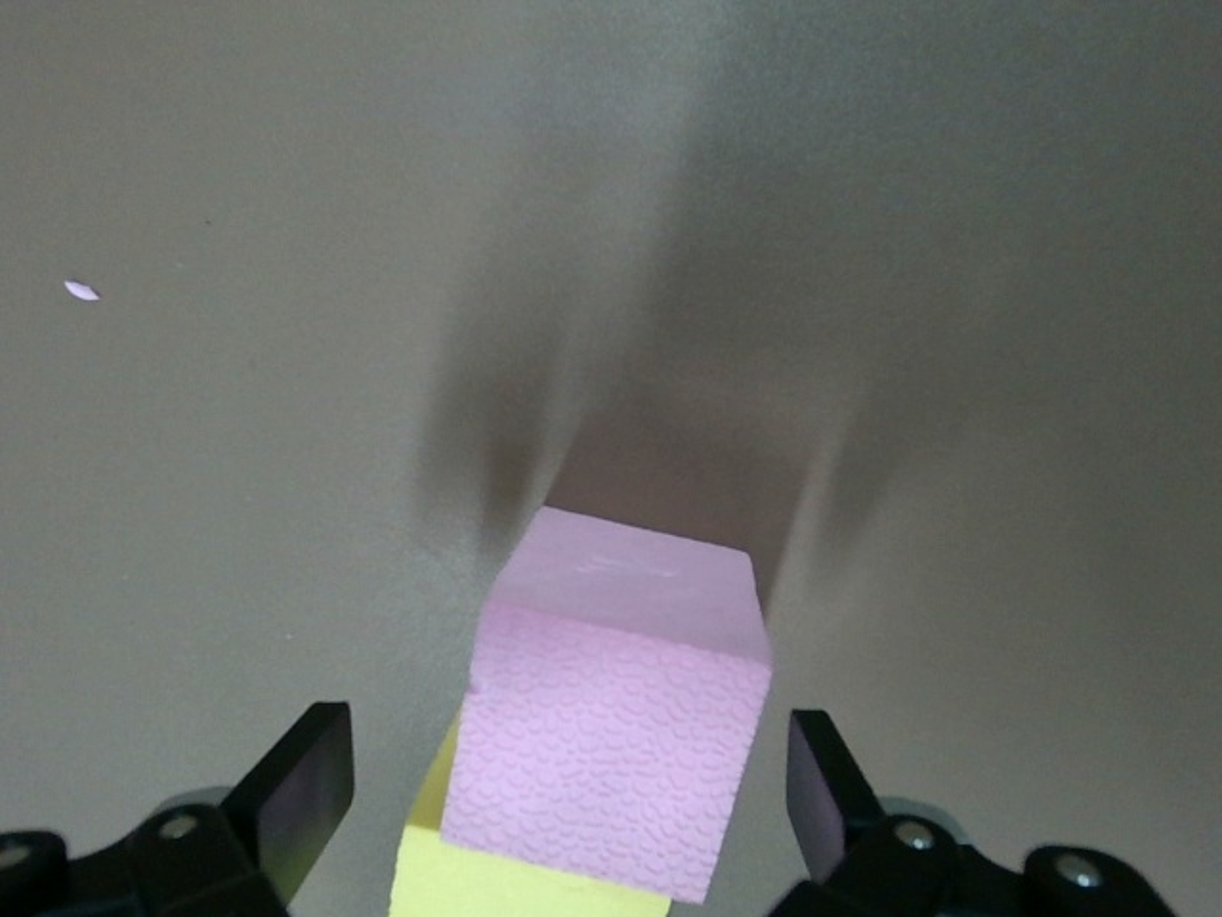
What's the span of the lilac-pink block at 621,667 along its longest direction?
Approximately 0.082 metres
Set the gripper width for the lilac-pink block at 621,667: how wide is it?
Approximately 0.059 metres
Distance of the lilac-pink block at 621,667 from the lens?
Approximately 0.148 metres
